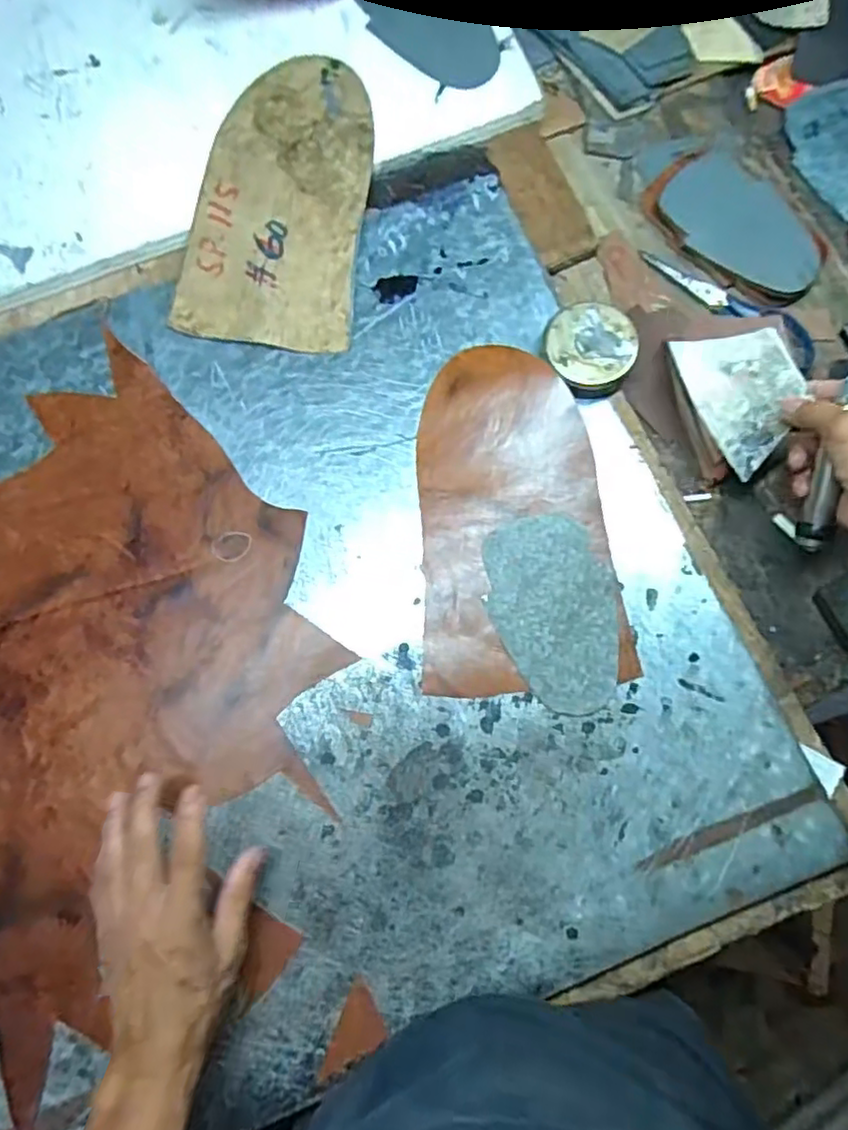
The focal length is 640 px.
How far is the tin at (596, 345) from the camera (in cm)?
54.1
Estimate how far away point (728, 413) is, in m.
0.505
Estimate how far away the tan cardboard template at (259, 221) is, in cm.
56.8
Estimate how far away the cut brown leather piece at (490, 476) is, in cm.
51.1
